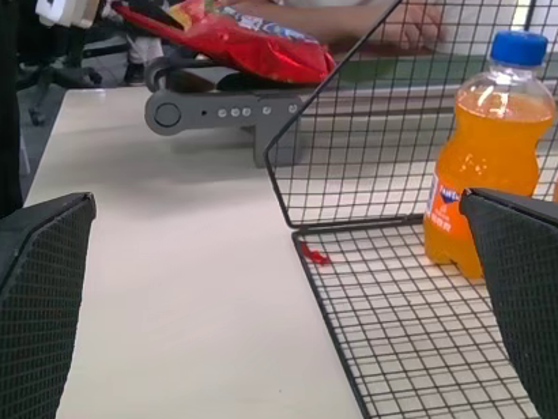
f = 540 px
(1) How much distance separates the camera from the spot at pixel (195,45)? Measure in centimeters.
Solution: about 46.3 cm
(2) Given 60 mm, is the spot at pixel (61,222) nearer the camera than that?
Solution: no
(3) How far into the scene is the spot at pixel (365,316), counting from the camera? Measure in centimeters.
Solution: about 34.5 cm
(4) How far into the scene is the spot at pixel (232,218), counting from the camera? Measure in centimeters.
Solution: about 43.3 cm
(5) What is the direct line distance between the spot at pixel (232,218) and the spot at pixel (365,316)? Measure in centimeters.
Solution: about 14.0 cm
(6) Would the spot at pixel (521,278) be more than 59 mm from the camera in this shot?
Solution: yes
